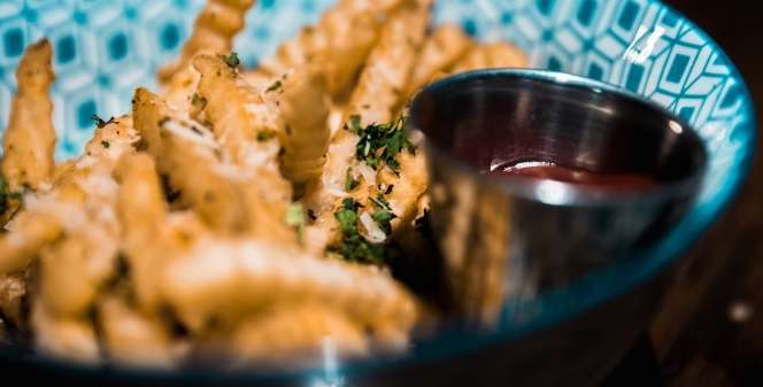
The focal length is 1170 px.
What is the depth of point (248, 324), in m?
0.25
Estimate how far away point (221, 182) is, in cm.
27.2
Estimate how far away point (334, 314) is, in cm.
25.0
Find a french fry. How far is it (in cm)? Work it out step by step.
Position in the image: (279, 283)
Endpoints: (164, 273), (413, 299)
Span in the image = √((413 - 164)² + (299 - 273)²) = 250 px
Real span ≈ 5.2 cm
Distance from the camera = focal length × real span / span in the image = 1170 × 5.2 / 250 = 24.3 cm
